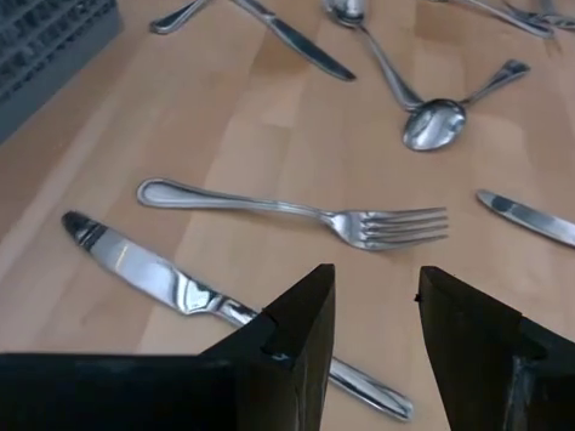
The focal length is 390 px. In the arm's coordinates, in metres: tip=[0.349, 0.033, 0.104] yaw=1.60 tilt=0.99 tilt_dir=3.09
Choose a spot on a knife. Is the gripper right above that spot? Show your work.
Knife: at (182, 285)
Where the gripper would land: (328, 384)
Offset right in the image: about -0.082 m
Offset up in the image: about 0.047 m
Image right, in the arm's axes = (cos(yaw), sin(yaw)) = (cos(1.60), sin(1.60)) = (-0.029, 1.000)
Image up, in the arm's axes = (-sin(yaw), cos(yaw)) = (-1.000, -0.029)
Move = offset right * image right + offset up * image up = -0.082 * (-0.029, 1.000) + 0.047 * (-1.000, -0.029) = (-0.045, -0.083) m
Target = tip + move = (0.349, 0.033) + (-0.045, -0.083) = (0.304, -0.050) m
Length of the move = sqrt((-0.045)^2 + (-0.083)^2) = 0.094 m
Lined up (within 0.02 m)? 0.094 >= 0.02, so no
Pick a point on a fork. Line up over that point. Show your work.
Fork: at (302, 213)
Where the gripper would land: (328, 384)
Offset right in the image: about -0.017 m
Offset up in the image: about 0.101 m
Image right, in the arm's axes = (cos(yaw), sin(yaw)) = (cos(1.60), sin(1.60)) = (-0.029, 1.000)
Image up, in the arm's axes = (-sin(yaw), cos(yaw)) = (-1.000, -0.029)
Move = offset right * image right + offset up * image up = -0.017 * (-0.029, 1.000) + 0.101 * (-1.000, -0.029) = (-0.101, -0.020) m
Target = tip + move = (0.349, 0.033) + (-0.101, -0.020) = (0.248, 0.013) m
Length of the move = sqrt((-0.101)^2 + (-0.020)^2) = 0.103 m
Already lined up (within 0.02 m)? 0.103 >= 0.02, so no
